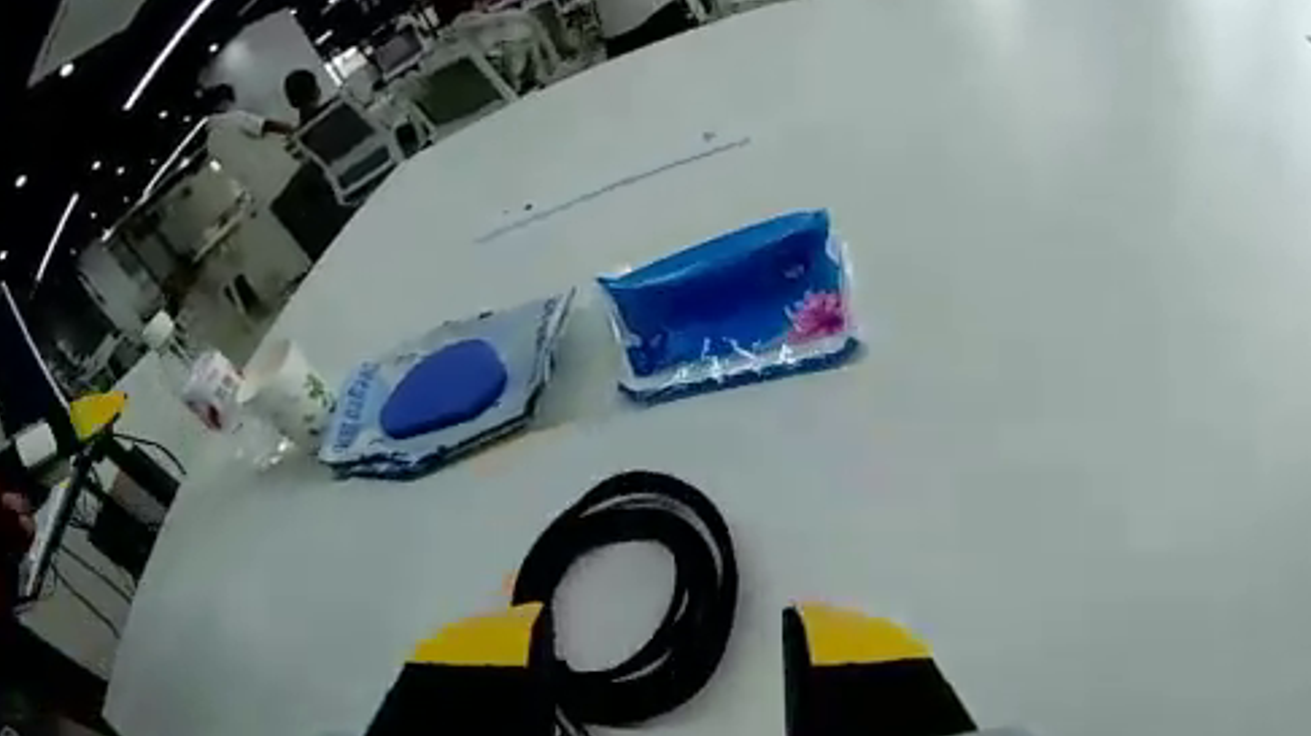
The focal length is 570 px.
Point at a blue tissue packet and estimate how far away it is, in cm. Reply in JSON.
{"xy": [745, 305], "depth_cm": 30.7}
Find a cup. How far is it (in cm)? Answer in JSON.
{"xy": [284, 392], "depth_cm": 37.1}
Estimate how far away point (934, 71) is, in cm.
46.3
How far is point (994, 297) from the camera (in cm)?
25.6
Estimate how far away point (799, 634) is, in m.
0.095
